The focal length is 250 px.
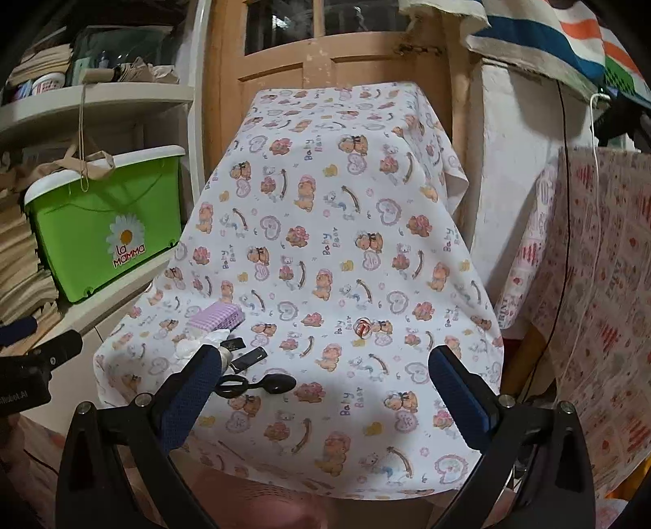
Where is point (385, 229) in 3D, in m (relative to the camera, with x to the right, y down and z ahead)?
(0.080, -0.060, 0.325)

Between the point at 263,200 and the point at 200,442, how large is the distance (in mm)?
319

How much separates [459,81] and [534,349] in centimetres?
62.6

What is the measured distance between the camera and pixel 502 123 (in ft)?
1.034

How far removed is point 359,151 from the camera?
0.291 m

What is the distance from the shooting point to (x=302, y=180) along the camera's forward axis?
319mm

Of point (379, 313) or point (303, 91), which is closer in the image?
point (379, 313)

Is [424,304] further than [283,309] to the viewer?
No

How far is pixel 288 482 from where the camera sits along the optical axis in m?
0.164

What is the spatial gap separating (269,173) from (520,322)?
0.568 m

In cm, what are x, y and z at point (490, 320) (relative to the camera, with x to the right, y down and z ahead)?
(24.9, 6.9, 31.4)

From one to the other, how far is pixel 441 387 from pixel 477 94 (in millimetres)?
544

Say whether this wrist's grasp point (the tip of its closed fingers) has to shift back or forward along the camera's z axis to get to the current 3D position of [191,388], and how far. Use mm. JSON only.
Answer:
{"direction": "back", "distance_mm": 56}

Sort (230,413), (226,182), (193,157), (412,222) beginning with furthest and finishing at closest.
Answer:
(193,157) > (226,182) > (412,222) > (230,413)

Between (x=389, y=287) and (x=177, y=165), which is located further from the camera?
(x=177, y=165)

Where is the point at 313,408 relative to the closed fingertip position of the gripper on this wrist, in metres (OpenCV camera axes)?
(-0.013, 0.102, 0.103)

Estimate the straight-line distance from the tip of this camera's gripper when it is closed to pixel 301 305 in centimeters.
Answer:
25.4

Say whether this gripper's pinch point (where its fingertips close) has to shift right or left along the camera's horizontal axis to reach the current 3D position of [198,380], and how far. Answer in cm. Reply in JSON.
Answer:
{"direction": "left", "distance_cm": 4.8}

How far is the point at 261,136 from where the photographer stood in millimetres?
327

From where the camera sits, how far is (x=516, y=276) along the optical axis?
0.345 m

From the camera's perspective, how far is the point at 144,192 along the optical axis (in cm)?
45.7

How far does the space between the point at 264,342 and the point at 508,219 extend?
49.8cm

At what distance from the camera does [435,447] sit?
179 millimetres

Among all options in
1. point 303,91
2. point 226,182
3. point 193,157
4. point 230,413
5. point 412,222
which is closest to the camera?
point 230,413

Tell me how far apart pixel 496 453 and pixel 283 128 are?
1.366ft

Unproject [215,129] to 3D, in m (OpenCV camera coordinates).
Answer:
(-0.371, -0.487, 0.681)

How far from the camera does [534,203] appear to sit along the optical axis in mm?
317
